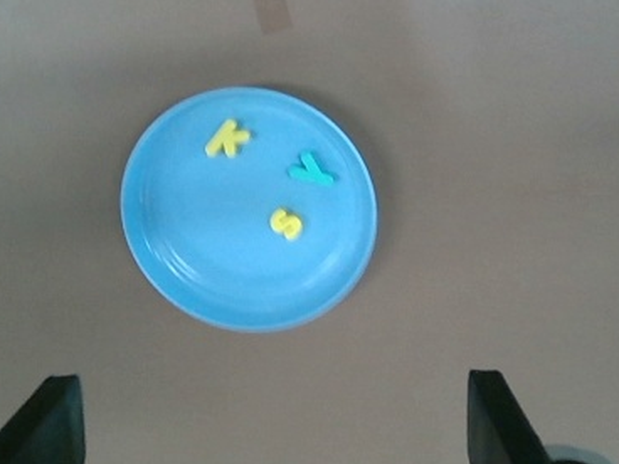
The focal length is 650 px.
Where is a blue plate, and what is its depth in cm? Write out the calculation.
Position in the image: (249, 207)
Opposite edges: (121, 209), (375, 209)
Size in pixels = 375 − 121 = 254 px
Actual size ≈ 19.7 cm
Depth = focal length × actual size ÷ size in pixels = 650 × 19.7 ÷ 254 = 50.4 cm
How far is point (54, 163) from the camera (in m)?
0.526
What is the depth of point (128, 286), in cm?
55.0
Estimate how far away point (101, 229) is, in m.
0.538
